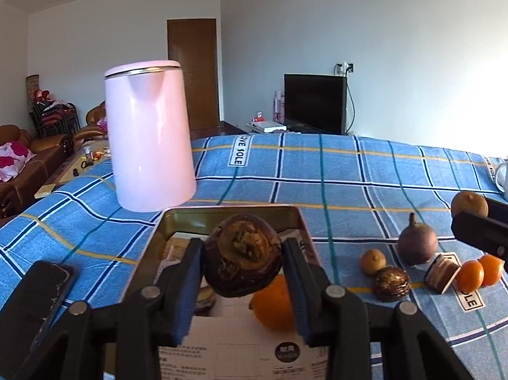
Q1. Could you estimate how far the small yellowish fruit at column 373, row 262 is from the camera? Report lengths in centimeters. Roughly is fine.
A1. 21 centimeters.

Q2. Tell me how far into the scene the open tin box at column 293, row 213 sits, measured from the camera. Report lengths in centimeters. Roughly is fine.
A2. 27 centimeters.

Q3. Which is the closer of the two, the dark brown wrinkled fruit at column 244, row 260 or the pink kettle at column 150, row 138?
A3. The dark brown wrinkled fruit.

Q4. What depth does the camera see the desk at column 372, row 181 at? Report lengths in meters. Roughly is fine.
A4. 0.41 meters.

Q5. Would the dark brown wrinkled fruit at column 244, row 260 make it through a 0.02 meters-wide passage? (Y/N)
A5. N.

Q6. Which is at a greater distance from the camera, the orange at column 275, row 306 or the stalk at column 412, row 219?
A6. The stalk.

